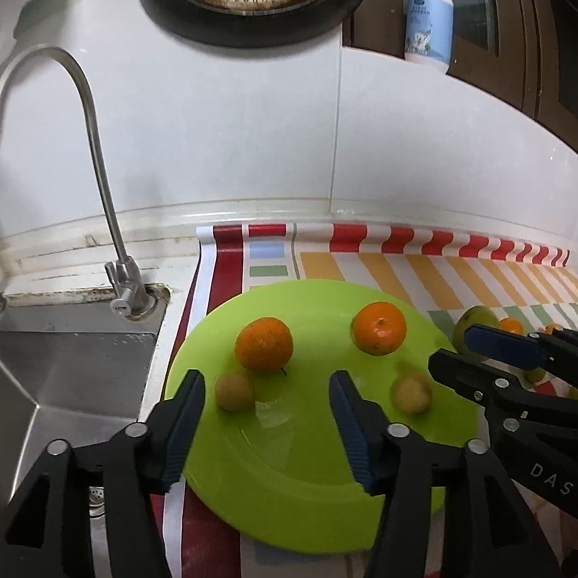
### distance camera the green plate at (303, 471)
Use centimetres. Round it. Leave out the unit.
15

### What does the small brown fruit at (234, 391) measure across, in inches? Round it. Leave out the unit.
1

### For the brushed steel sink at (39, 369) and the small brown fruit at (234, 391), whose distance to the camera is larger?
brushed steel sink

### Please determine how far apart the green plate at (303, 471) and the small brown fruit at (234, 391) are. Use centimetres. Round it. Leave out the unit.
7

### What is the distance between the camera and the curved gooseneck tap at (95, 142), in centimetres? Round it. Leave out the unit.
17

